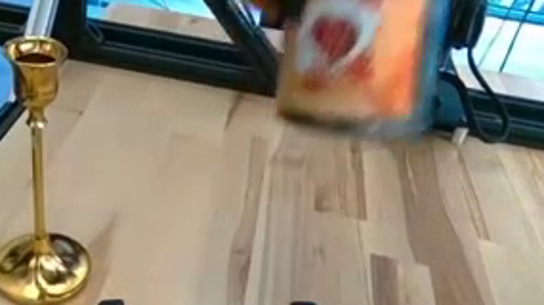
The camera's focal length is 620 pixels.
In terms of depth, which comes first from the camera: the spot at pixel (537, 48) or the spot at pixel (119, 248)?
The spot at pixel (119, 248)
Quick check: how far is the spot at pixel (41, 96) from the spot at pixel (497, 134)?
494mm
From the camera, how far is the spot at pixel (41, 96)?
313mm
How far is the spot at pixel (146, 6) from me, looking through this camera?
794mm
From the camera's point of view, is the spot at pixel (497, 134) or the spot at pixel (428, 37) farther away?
The spot at pixel (497, 134)
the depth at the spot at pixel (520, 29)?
3430mm
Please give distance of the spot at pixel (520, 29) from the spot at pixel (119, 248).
3345mm
